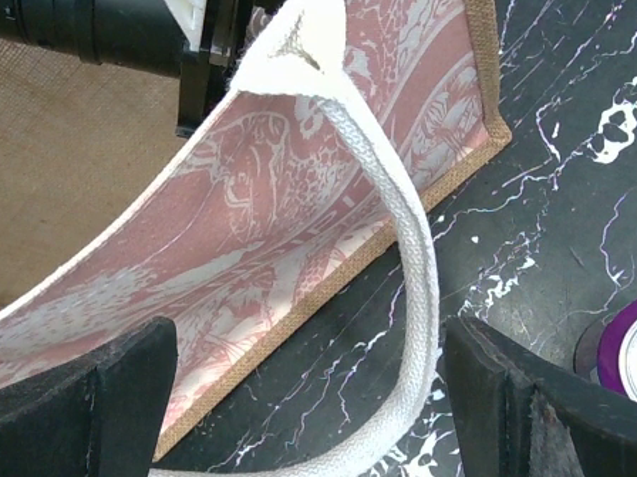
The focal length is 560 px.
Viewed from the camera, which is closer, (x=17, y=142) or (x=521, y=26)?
(x=17, y=142)

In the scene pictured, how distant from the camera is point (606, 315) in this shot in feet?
1.08

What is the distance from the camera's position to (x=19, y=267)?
1.233 feet

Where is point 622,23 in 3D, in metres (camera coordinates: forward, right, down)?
(0.364, 0.200, -0.142)

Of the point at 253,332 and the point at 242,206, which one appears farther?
the point at 253,332

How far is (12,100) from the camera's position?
29.5 cm

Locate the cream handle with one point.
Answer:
[411, 287]

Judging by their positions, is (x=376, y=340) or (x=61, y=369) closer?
(x=61, y=369)

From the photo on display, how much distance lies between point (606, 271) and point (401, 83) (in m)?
0.19

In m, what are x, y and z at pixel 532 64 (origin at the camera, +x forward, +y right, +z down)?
(0.378, 0.145, -0.118)

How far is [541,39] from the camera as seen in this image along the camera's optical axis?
1.246ft

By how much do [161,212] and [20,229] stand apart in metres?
0.24

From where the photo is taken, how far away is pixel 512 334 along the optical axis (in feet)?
1.13

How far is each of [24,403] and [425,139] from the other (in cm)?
25.2

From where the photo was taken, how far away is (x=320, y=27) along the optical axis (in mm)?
144

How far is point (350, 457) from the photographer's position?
21.3 centimetres

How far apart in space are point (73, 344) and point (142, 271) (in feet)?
0.15

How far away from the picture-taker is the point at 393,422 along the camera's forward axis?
212 mm
